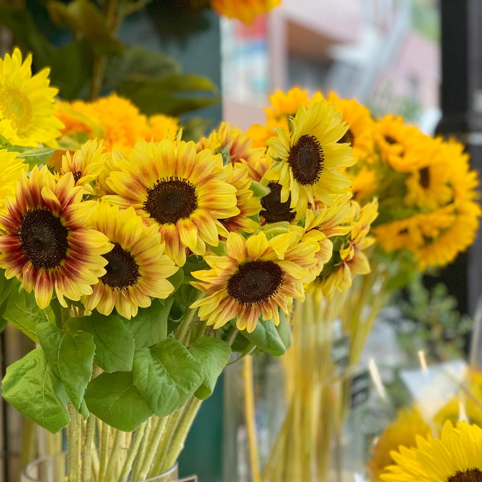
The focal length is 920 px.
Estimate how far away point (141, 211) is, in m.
0.797
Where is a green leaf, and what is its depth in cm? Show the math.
Position in the image: (169, 93)
Edge pixels: (118, 92), (218, 95)
Size in pixels = sqrt((218 - 118)**2 + (95 - 92)**2) = 100 px
Physical size ~ 15.4 cm
Depth = focal length * physical size / size in pixels = 920 * 15.4 / 100 = 141.7 cm
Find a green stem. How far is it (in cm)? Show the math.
Position in the image: (181, 432)
Edge pixels: (164, 471), (196, 397)
Size in pixels = sqrt((196 - 164)**2 + (471 - 397)**2) = 81 px
Physical size ~ 8.5 cm
Depth = focal length * physical size / size in pixels = 920 * 8.5 / 81 = 96.5 cm
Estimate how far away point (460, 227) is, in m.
1.191
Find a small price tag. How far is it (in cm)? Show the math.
Position in the image: (340, 353)
Edge pixels: (339, 375), (343, 336)
Size in pixels = sqrt((343 - 339)**2 + (375 - 336)**2) = 39 px
Physical size ~ 5.8 cm
Depth = focal length * physical size / size in pixels = 920 * 5.8 / 39 = 136.8 cm
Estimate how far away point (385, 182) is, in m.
1.157
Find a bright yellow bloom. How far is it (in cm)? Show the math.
Position in the image: (176, 193)
Edge pixels: (128, 159), (224, 230)
Size in pixels = sqrt((224 - 128)**2 + (230 - 159)**2) = 119 px
Physical size ~ 10.4 cm
Depth = focal length * physical size / size in pixels = 920 * 10.4 / 119 = 80.4 cm
